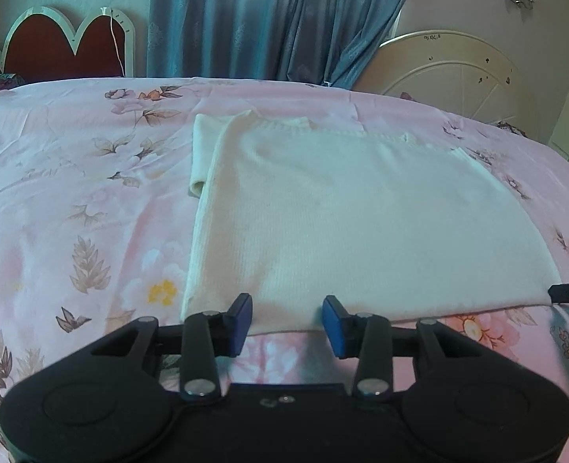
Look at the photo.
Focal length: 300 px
Using depth, how far is the cream round panel at [459, 72] from point [341, 20]? Measure in millimetres. Write null for anything that's not in the picture.
They're about 849 mm apart.
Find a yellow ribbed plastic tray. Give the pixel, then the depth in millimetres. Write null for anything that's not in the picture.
null
Can the camera see the cream knit garment right now?
Yep.
If you measured from the camera, would the pink floral bedsheet at [77, 202] or point [428, 437] be closer? Write null for anything that's not in the picture.
The nearer one is point [428, 437].
